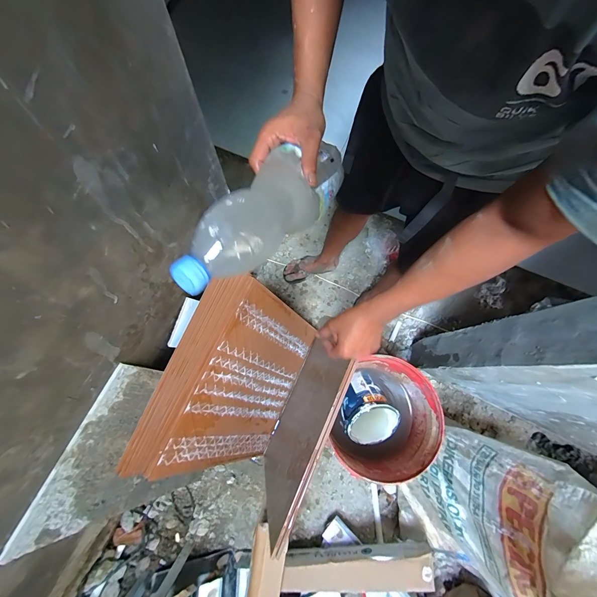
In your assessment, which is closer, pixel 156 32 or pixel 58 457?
pixel 156 32

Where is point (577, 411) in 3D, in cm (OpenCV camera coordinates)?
(63.0, 25.5, 63.5)

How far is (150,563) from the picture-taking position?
1.03 m

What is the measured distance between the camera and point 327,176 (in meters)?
0.41

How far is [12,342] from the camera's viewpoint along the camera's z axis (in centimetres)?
33.0

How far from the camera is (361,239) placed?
1309 millimetres

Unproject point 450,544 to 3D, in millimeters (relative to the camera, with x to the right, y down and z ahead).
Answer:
(470, 764, 873)

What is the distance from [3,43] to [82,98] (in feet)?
0.22

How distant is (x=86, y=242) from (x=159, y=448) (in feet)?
1.60

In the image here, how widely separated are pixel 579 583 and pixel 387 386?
0.54 m

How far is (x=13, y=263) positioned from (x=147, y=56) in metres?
0.28

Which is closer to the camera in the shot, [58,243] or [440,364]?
[58,243]

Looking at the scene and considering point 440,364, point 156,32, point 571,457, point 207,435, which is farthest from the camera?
point 571,457

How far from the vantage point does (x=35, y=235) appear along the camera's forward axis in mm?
301

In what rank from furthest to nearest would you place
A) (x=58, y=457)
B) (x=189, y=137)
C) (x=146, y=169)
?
(x=58, y=457)
(x=189, y=137)
(x=146, y=169)

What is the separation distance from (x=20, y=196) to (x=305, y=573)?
1213 millimetres

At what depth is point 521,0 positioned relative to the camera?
145mm

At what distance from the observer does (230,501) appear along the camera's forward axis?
1.02 metres

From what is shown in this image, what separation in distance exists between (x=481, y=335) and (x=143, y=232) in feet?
2.57

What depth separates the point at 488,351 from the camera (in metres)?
0.66

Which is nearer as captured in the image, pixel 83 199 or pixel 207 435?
pixel 83 199

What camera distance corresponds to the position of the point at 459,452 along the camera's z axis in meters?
0.81

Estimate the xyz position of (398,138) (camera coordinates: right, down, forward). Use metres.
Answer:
(0.170, -0.271, 0.478)
